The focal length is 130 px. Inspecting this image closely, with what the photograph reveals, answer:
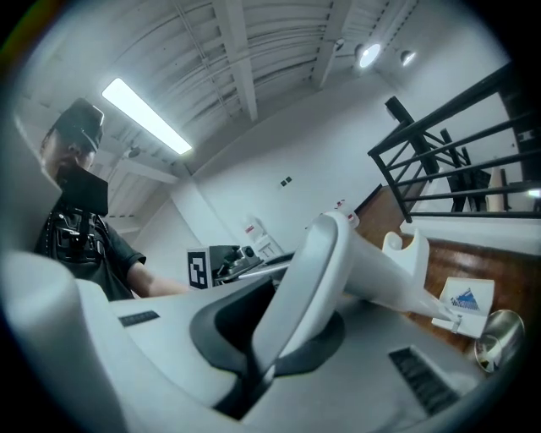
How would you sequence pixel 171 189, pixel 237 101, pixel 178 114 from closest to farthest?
pixel 178 114
pixel 237 101
pixel 171 189

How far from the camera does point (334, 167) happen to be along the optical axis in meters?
2.266

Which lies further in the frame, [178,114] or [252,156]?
[252,156]

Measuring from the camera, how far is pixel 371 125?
2174mm

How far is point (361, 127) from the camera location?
7.178 ft

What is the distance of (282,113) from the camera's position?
2.212 meters

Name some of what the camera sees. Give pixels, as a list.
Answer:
- shiny steel trash can (496,338)

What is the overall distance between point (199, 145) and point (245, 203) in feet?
5.089

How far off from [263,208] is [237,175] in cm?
79.7

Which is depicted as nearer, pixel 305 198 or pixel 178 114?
pixel 178 114

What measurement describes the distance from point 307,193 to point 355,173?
3.736 feet

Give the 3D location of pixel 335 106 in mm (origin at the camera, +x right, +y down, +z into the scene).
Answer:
(1457, -2427, 2178)

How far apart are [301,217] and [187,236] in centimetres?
224.6

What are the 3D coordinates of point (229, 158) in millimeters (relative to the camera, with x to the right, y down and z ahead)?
(-793, -1058, 2278)

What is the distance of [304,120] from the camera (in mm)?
2219

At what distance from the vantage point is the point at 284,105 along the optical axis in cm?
219.3

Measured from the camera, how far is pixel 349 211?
6.435 feet

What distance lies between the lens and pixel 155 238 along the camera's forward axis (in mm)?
2232
